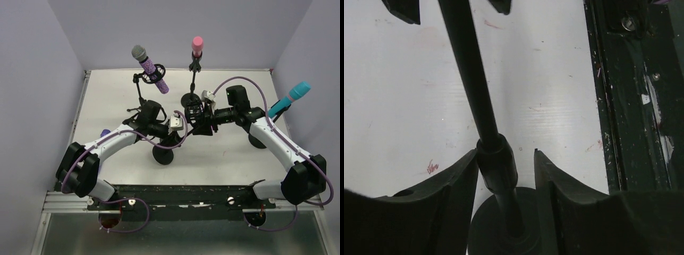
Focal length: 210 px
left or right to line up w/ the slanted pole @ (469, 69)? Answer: Left.
